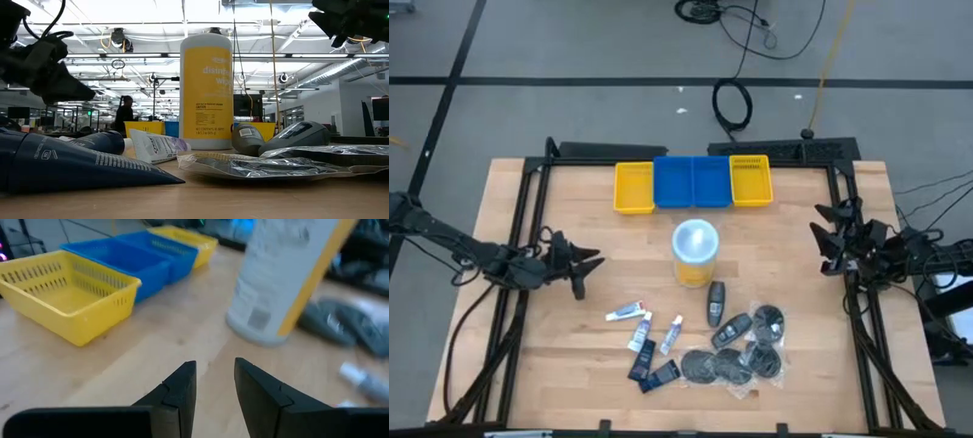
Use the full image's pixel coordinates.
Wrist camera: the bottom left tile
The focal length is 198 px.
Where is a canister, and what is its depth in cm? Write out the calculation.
Position in the image: (286, 279)
Edges: (247, 245), (314, 286)
Apparent size = √((314 - 247)² + (286 - 245)²) = 79 px
Physical size ≈ 9.9 cm
Distance = focal length × physical size / apparent size = 198 × 9.9 / 79 = 24.8 cm
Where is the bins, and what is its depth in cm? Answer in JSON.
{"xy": [72, 296], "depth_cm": 31.3}
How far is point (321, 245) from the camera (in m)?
0.204
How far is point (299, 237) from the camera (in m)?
0.204
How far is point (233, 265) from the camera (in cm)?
56.6
